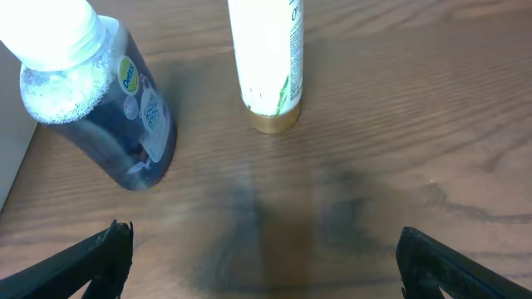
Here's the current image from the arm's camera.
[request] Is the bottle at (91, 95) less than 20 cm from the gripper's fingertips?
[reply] Yes.
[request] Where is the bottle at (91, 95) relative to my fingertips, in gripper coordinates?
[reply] Left by 8.9 cm / up by 3.8 cm / forward by 6.5 cm.
